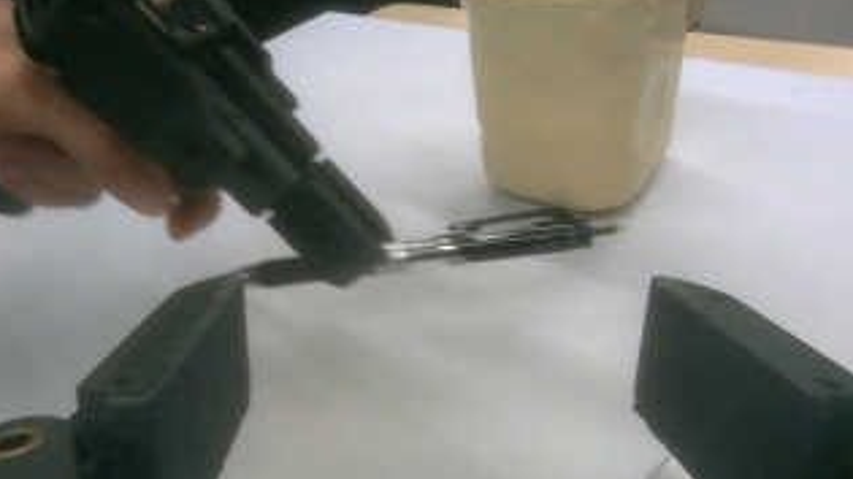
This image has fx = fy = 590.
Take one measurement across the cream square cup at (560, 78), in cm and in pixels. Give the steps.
True span ≈ 9.7 cm
Endpoints: (475, 78), (678, 78)
Span in pixels = 678 − 475 = 203 px
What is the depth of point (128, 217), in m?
0.381
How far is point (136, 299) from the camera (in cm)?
31.6
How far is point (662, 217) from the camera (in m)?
0.290
